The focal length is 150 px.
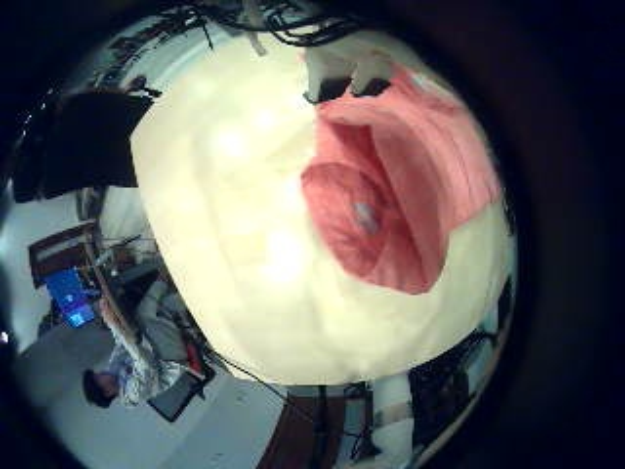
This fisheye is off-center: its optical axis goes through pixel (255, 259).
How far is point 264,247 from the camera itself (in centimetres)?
19.8

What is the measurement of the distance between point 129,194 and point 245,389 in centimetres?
289.0

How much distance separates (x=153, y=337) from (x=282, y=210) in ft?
3.526

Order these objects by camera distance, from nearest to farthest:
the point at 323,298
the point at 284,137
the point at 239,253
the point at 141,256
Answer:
the point at 284,137 → the point at 323,298 → the point at 239,253 → the point at 141,256

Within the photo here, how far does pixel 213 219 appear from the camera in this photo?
0.214 meters

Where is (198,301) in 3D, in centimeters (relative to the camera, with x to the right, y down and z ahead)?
(-12.4, 9.1, 29.7)

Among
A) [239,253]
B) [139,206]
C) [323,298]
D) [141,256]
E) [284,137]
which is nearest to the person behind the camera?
[284,137]

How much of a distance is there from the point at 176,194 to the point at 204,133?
112 mm

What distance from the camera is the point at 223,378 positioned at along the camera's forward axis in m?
1.589

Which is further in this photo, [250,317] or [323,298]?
[250,317]

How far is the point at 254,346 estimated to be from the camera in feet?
0.913

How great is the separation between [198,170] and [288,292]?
230 millimetres

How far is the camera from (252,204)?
18.4cm

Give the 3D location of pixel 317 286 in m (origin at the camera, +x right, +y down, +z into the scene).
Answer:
(0.084, 0.035, 0.187)

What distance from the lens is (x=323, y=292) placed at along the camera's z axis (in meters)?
0.186

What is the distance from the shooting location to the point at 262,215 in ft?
0.603

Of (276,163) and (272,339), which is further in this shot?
(272,339)

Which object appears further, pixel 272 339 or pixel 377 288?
pixel 272 339

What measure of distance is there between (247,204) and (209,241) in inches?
3.46

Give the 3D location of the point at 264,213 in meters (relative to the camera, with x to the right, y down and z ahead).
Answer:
(0.012, -0.059, 0.182)

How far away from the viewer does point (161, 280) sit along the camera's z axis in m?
0.987

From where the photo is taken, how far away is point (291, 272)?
7.67 inches

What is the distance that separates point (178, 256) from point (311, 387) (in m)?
0.742
